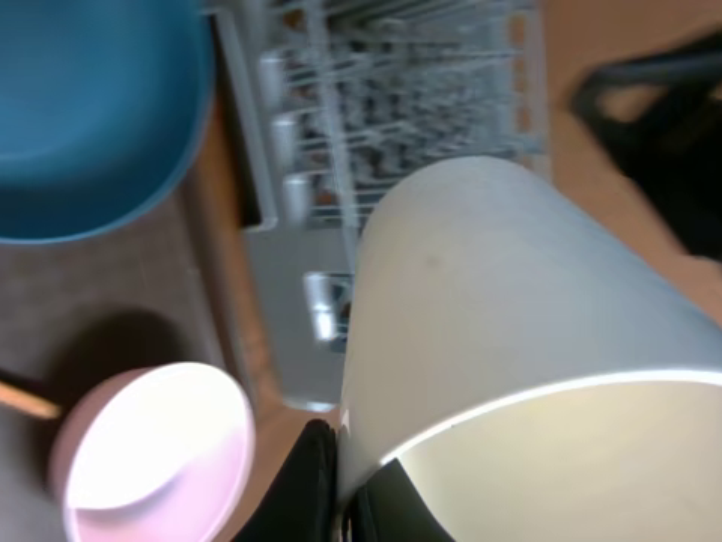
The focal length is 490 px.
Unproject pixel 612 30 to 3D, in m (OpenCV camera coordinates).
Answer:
(0.362, -0.346, 0.718)

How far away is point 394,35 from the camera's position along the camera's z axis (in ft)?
1.671

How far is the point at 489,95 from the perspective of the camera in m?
0.703

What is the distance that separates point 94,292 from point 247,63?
173 millimetres

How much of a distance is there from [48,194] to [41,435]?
0.130 m

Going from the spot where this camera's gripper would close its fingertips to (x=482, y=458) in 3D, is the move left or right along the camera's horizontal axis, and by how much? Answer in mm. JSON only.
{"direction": "right", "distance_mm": 35}

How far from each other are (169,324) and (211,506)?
0.121 metres

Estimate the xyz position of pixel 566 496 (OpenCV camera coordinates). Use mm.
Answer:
(45, 49, 109)

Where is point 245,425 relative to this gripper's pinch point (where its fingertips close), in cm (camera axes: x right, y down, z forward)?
(-7.0, 6.8, 22.3)

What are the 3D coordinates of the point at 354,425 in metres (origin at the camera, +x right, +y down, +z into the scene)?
(-0.001, 0.024, 0.077)

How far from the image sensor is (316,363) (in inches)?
14.96

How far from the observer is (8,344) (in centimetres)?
24.0

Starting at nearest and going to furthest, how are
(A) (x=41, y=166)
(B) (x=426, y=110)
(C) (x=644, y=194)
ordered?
(C) (x=644, y=194) → (A) (x=41, y=166) → (B) (x=426, y=110)

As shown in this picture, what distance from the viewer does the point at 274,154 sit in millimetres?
329

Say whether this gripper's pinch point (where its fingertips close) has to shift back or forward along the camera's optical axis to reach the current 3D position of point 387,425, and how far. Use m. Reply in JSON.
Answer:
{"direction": "back", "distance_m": 0.025}

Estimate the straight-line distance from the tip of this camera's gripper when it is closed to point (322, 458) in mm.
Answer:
20

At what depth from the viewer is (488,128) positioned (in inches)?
27.99

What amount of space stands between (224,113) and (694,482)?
34.2cm

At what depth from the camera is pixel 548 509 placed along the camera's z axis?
11.0 centimetres

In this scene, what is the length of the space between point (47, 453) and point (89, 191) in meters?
0.145

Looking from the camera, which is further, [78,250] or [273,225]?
[273,225]

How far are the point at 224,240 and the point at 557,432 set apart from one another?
0.290 meters

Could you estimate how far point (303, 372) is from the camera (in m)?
0.390

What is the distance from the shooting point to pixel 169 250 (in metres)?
0.318

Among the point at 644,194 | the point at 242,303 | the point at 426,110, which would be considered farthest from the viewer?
the point at 426,110

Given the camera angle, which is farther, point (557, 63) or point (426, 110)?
point (557, 63)
